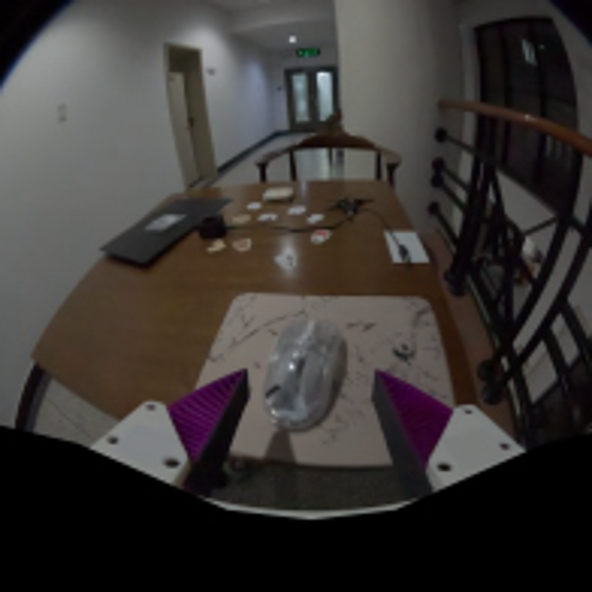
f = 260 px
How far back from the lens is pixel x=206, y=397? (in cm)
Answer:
11.8 cm, roughly.
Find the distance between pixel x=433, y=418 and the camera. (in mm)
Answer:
Its depth is about 96 mm.
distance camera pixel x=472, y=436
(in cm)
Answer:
7.3 cm or so.
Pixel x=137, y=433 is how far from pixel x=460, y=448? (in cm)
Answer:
It's about 11.8 cm.
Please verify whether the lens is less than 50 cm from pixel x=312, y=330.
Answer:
yes
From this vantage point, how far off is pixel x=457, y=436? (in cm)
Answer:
The camera is 7.6 cm from pixel x=457, y=436.
